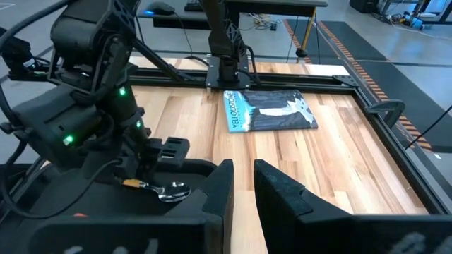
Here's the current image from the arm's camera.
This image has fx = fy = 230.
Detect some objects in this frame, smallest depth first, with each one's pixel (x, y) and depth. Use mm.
1. silver spoon: [173, 191]; 413 mm
2. Yellowstone book: [246, 111]; 589 mm

